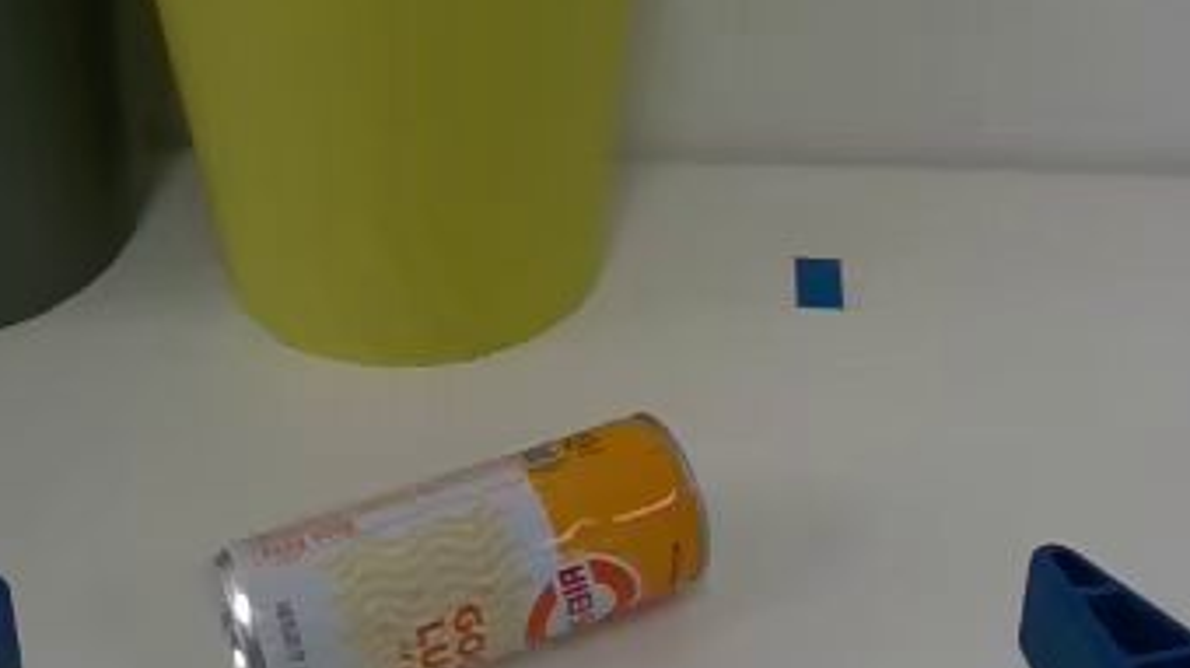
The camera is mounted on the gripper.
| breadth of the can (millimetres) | 52 |
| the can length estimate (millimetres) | 135 |
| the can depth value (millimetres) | 366 |
